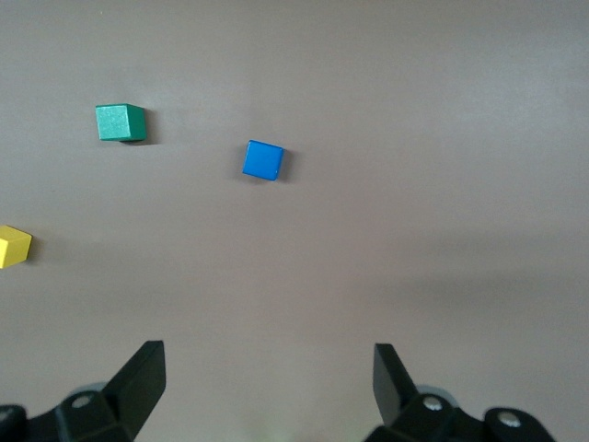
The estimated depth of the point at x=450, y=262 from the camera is 576 millimetres.
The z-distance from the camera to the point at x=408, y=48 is 524 millimetres.
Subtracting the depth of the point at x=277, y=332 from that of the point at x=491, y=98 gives -82 millimetres.
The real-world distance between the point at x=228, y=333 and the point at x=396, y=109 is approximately 460 millimetres.
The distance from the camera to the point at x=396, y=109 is 540 millimetres.
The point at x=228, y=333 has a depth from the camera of 616 millimetres.
